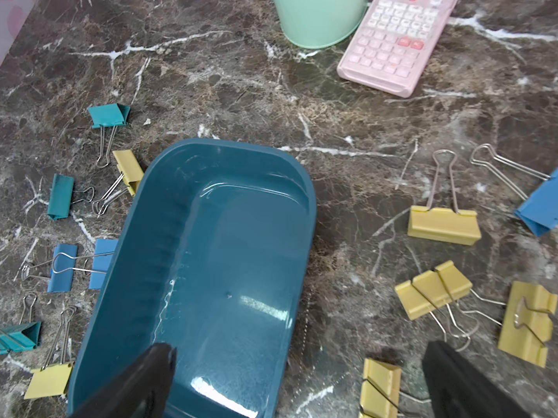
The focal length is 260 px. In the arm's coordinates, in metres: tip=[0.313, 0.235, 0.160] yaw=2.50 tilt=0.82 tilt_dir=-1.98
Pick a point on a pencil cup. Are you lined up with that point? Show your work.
Pencil cup: at (316, 11)
Where the gripper would land if lowered vertically: (336, 327)
Gap right in the picture ≈ -0.001 m
Gap up in the picture ≈ 0.284 m
Picture right, in the arm's axes = (cos(yaw), sin(yaw)) = (cos(2.50), sin(2.50)) = (-0.801, 0.598)
Picture up, in the arm's axes = (-sin(yaw), cos(yaw)) = (-0.598, -0.801)
Move = gap right × picture right + gap up × picture up = -0.001 × (-0.801, 0.598) + 0.284 × (-0.598, -0.801) = (-0.169, -0.228) m
Target = tip + move = (0.313, 0.235) + (-0.169, -0.228) = (0.144, 0.007) m
Length of the move = √((-0.169)² + (-0.228)²) = 0.284 m
Lined up (within 0.02 m)? 0.284 ≥ 0.02, so no
